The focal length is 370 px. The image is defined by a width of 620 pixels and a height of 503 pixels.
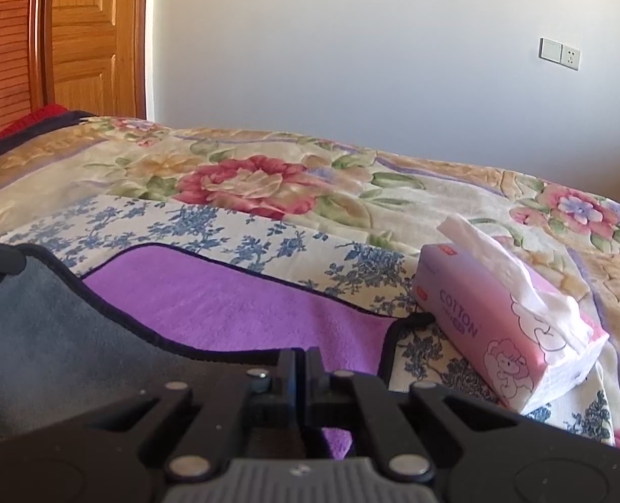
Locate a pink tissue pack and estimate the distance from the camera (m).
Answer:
(506, 337), 0.211 m

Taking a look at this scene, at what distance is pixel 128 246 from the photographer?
0.37 metres

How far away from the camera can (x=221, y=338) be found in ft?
0.84

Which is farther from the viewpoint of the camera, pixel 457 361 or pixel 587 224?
pixel 587 224

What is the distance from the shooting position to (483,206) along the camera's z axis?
0.58 m

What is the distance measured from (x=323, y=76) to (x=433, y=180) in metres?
1.00

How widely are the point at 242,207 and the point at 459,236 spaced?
32.2cm

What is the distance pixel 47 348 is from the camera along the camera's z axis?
17.1 centimetres

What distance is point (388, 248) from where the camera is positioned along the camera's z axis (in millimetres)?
419

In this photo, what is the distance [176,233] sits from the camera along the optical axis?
16.02 inches

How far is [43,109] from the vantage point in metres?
0.77

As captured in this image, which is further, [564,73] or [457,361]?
[564,73]

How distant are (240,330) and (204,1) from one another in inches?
69.82

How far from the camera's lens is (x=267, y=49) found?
4.795ft

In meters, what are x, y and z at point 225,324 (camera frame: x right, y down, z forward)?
(-0.063, 0.054, 0.270)

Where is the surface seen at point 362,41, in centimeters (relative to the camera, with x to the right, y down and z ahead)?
(21.1, -84.4, 131.4)

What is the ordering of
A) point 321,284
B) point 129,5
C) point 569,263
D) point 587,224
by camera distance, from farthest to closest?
point 129,5 > point 587,224 > point 569,263 > point 321,284

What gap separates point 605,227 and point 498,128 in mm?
851
